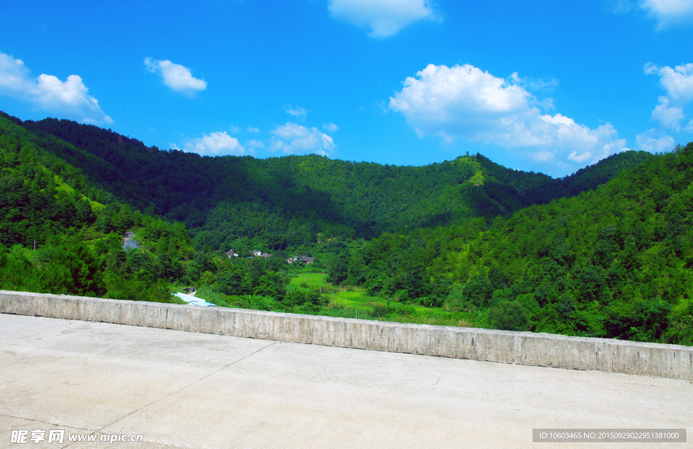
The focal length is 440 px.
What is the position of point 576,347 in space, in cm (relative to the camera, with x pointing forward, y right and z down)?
(521, 272, 146)

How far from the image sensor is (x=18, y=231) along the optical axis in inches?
2269

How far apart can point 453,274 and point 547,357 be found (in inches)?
2986

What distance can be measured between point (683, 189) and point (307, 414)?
68.6 m

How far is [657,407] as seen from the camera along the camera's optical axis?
4.09 metres

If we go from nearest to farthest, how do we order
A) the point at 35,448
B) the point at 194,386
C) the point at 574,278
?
the point at 35,448 → the point at 194,386 → the point at 574,278

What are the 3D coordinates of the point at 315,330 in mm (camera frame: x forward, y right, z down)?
(6281, -449, 1515)

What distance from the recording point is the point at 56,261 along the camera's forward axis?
14.8 meters

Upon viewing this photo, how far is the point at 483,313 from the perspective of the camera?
54656mm

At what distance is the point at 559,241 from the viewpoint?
62719 millimetres

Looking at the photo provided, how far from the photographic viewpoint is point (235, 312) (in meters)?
6.69

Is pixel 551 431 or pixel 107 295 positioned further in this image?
pixel 107 295

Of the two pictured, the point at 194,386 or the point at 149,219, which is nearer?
the point at 194,386

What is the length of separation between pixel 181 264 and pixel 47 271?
5432 centimetres

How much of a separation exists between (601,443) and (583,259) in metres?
59.1

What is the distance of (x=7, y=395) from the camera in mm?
4148

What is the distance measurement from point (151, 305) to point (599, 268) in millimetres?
53933

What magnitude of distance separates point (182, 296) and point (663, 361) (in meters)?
23.3

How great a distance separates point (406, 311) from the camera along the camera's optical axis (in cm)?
6169

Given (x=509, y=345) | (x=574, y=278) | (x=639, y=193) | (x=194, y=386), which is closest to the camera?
(x=194, y=386)

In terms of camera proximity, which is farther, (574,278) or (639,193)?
(639,193)

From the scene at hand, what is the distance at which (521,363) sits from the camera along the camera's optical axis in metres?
5.41

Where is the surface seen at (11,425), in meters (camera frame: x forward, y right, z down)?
(3.52, -2.68, 1.61)
